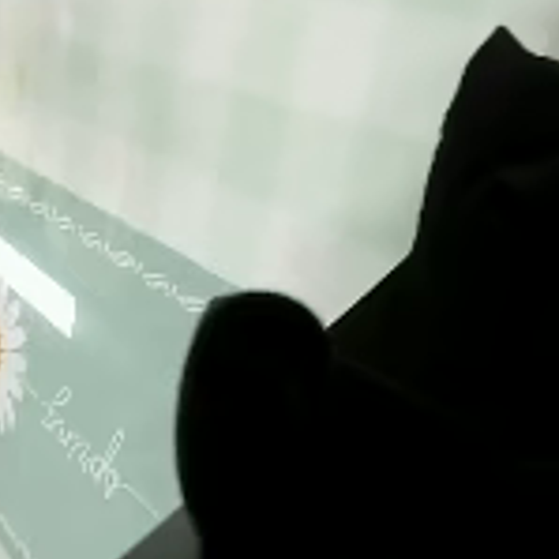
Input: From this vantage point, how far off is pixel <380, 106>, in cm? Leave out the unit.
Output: 29.7
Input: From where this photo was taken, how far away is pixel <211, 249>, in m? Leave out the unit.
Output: 0.379
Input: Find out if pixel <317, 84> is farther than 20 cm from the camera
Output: Yep.
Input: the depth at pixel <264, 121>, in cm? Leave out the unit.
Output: 34.6
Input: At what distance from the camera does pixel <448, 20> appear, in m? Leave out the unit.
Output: 0.275
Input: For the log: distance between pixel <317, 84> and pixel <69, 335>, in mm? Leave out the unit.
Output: 244
